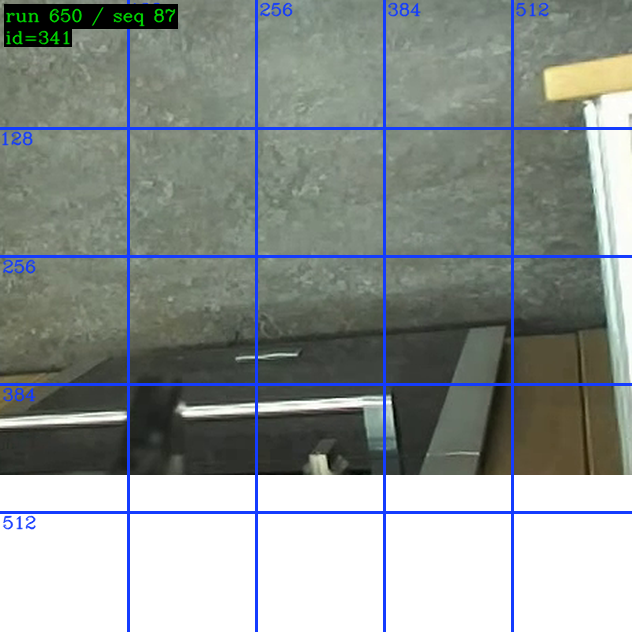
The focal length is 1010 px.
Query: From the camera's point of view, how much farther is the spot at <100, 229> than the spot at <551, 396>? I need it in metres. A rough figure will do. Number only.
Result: 0.6
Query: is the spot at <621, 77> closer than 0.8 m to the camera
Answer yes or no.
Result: yes
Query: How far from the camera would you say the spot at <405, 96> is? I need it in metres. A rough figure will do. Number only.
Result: 1.5
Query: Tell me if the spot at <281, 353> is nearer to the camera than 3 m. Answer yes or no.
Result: yes
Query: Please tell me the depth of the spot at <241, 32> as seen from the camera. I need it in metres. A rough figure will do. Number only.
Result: 1.5
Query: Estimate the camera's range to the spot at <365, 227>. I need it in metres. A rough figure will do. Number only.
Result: 1.5
